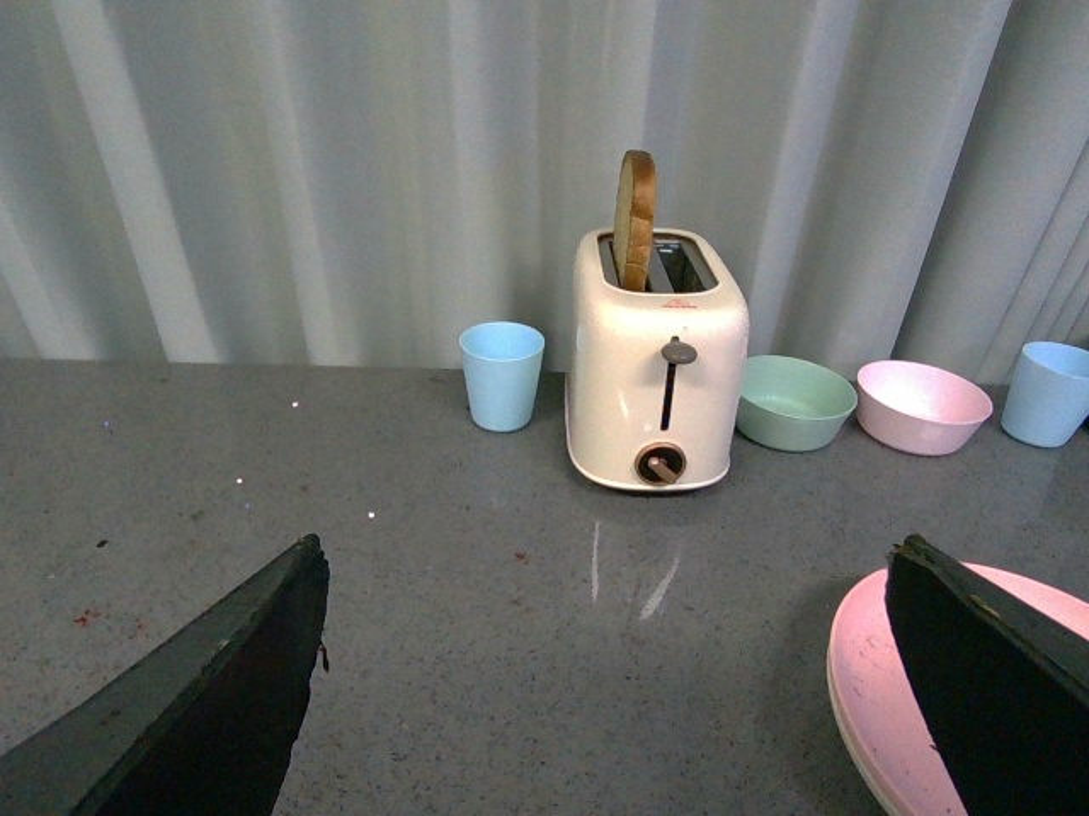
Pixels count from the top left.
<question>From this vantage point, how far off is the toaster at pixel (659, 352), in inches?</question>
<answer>around 18.8 in</answer>
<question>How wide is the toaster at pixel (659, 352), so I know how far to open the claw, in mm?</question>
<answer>around 127 mm</answer>
